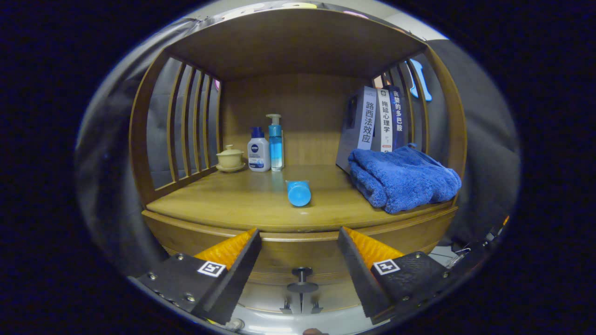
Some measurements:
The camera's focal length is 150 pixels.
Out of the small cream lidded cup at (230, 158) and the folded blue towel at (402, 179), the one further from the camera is the small cream lidded cup.
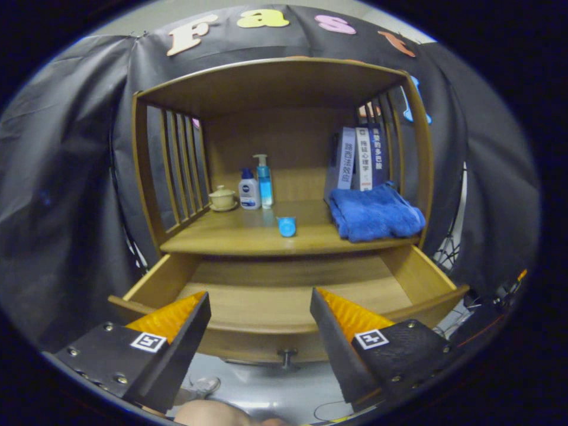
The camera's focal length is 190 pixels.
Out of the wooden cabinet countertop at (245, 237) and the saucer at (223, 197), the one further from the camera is the saucer.
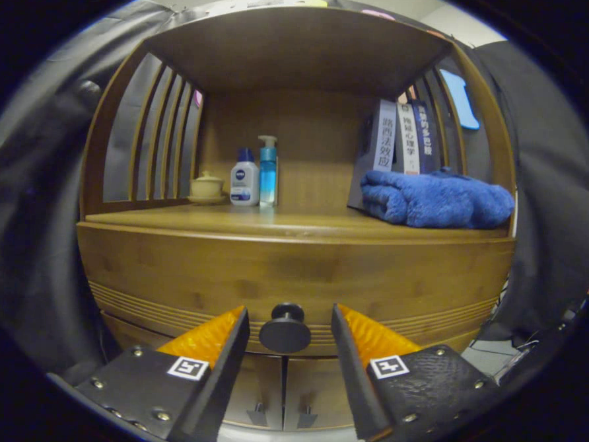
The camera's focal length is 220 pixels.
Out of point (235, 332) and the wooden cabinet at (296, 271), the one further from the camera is the wooden cabinet at (296, 271).
